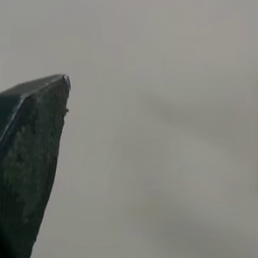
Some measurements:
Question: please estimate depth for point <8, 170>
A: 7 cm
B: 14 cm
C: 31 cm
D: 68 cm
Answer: A

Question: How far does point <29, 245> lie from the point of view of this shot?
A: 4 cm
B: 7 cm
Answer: B

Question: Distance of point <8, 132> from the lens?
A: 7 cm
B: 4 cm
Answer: A

